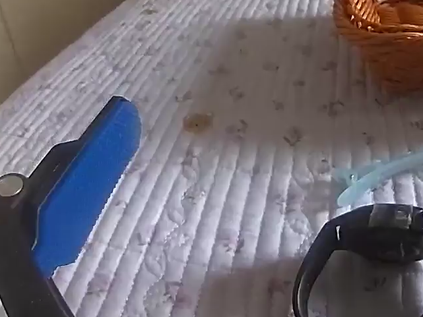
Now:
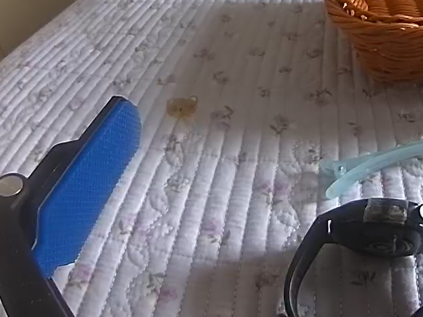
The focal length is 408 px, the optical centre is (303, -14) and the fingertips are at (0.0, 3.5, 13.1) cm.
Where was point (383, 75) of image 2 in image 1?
[394, 84]
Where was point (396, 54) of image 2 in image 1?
[405, 63]
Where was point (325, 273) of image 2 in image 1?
[337, 279]
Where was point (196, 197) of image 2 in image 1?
[212, 208]
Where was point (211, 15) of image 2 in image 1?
[227, 33]
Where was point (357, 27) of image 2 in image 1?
[363, 38]
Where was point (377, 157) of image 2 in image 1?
[388, 164]
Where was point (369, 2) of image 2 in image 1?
[382, 13]
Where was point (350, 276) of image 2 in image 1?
[361, 282]
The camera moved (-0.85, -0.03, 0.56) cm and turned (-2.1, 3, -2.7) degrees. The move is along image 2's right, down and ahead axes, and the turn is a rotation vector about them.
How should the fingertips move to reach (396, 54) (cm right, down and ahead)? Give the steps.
In image 1: (405, 63)
Lens distortion: small
With the camera's turn undone = (405, 63) rotated by (2.1, -3, 2.7) degrees = (379, 51)
Parallax in x = 379 - 396 = -17 px
Pixels from centre = 379 - 303 = 76 px
Depth = (focal length · move right - pixels from centre · move ahead) / parallax = (408 · (-0.85) - 76 · 0.56) / (-17) = (-346.8 - 42.56) / (-17) = -389.36 / (-17) = 22.9 cm
Right of the camera ≈ 5.4 cm
Down from the camera ≈ 3.9 cm
From the fingertips = (right, down, depth) - fingertips = (5.4, 3.9, 22.9) - (0.0, 3.5, 13.1) = (5.4, 0.4, 9.8) cm
Would closing now pinch that exact spot? no
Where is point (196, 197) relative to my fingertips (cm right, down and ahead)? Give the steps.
In image 1: (212, 208)
Lens distortion: significant, but it mostly cancels in the depth
With the camera's turn undone = (212, 208) rotated by (2.1, -3, 2.7) degrees = (181, 187)
Parallax in x = 181 - 196 = -15 px
Pixels from centre = 181 - 303 = -122 px
Depth = (focal length · move right - pixels from centre · move ahead) / parallax = (408 · (-0.85) - (-122) · 0.56) / (-15) = (-346.8 - (-68.32)) / (-15) = -278.48 / (-15) = 18.6 cm
Right of the camera ≈ -5.6 cm
Down from the camera ≈ 11.0 cm
From the fingertips = (right, down, depth) - fingertips = (-5.6, 11.0, 18.6) - (0.0, 3.5, 13.1) = (-5.6, 7.5, 5.5) cm
Would closing now pinch that exact spot? no
